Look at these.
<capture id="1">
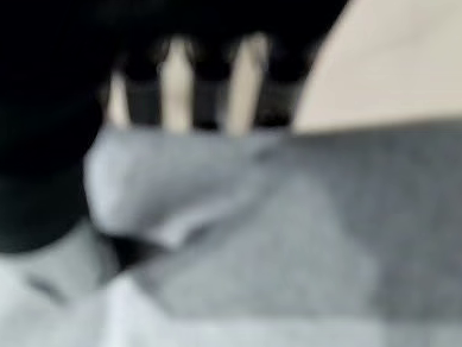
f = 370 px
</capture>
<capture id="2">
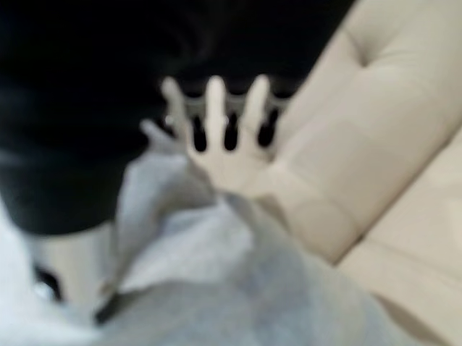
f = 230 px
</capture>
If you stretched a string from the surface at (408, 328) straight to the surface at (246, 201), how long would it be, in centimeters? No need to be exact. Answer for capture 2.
about 16 cm
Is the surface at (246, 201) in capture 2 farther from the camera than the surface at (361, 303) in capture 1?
yes
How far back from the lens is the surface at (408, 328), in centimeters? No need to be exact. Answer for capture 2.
about 17 cm
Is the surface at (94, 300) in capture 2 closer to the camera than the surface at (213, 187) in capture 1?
yes
